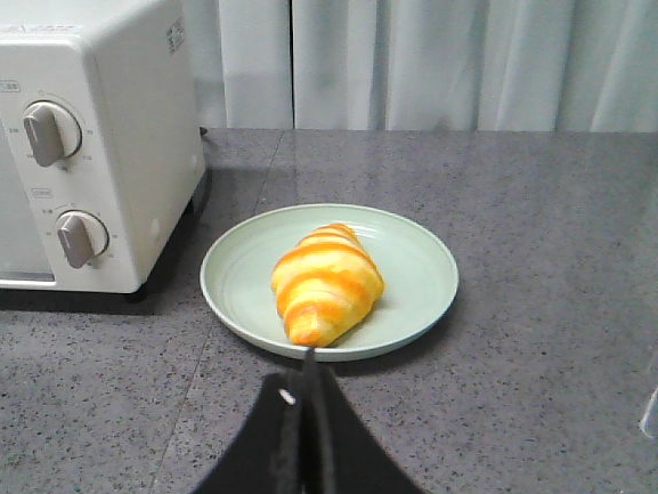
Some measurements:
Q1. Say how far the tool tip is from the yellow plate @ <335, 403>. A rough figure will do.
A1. no yellow plate in this image

